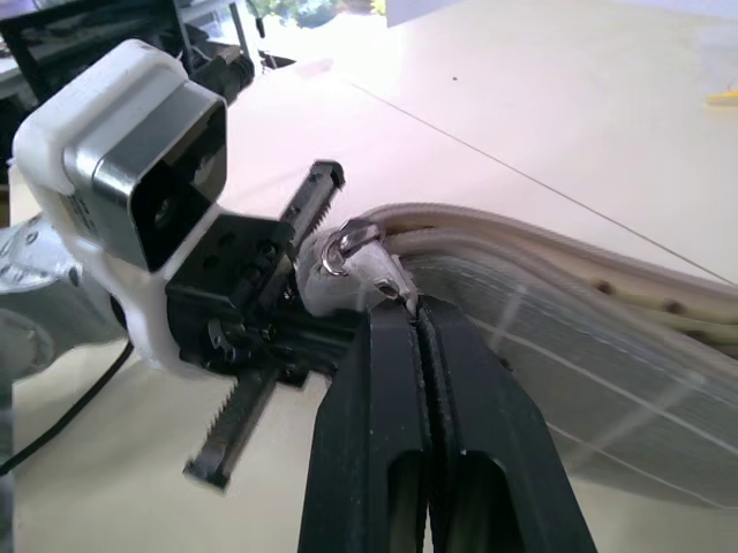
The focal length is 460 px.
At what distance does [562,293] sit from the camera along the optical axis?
94 mm

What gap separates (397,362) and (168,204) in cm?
8.0

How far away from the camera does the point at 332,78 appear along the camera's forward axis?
566 mm

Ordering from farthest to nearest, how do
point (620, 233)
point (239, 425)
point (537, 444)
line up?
point (620, 233)
point (239, 425)
point (537, 444)

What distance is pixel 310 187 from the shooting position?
168 millimetres

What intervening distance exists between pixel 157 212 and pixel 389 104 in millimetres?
413

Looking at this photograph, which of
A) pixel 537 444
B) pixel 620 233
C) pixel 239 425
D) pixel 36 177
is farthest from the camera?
pixel 620 233

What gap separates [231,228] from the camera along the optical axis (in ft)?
0.476

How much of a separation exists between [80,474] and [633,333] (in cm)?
25.6

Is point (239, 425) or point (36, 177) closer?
point (36, 177)

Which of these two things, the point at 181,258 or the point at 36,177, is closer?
the point at 36,177

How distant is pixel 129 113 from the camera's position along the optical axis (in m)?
0.104

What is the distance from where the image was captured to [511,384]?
2.68 inches

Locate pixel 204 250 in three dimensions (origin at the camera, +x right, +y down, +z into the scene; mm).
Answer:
(-49, -8, 140)

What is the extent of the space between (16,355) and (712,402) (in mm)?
246

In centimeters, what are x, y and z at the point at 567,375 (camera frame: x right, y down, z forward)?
(4.6, 2.2, 10.3)

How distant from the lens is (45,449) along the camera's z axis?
24.3 centimetres

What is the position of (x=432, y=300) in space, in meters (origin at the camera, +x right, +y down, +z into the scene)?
(0.013, 0.004, 0.087)

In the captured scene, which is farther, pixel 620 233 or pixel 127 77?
pixel 620 233

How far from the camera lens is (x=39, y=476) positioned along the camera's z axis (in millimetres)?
232

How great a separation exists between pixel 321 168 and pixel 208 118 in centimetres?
6.4

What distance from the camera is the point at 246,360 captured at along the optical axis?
145 millimetres

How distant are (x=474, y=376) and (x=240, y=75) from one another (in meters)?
0.121
